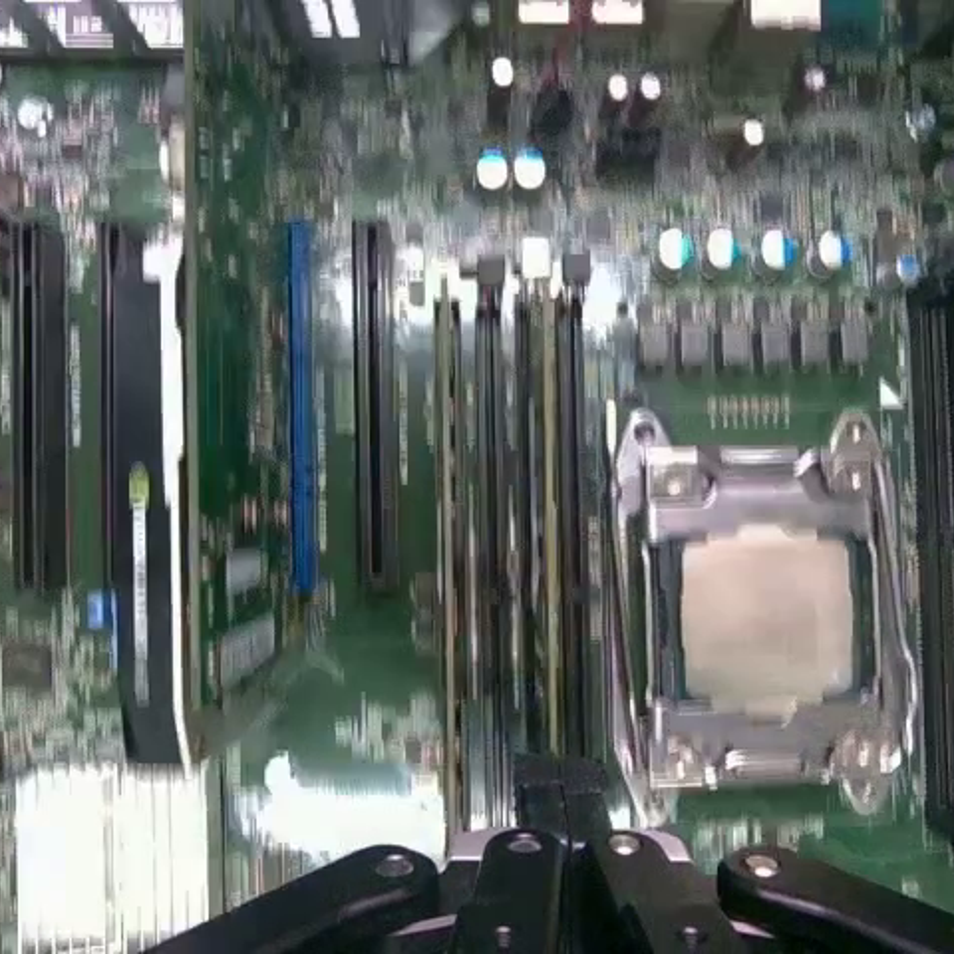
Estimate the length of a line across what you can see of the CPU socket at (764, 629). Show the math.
Physical span ≈ 8.4 cm
Opposite edges: (764, 448), (764, 782)
Apparent span = 782 - 448 = 334 px
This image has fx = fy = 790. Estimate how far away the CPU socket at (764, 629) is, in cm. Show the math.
Depth = focal length × physical span / apparent span = 790 × 8.4 / 334 = 19.9 cm
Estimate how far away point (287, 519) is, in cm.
18.0
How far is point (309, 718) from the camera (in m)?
0.20
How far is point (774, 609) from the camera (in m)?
0.20
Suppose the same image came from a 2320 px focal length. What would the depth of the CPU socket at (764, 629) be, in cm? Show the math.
Depth = focal length × physical span / apparent span = 2320 × 8.4 / 334 = 58.3 cm
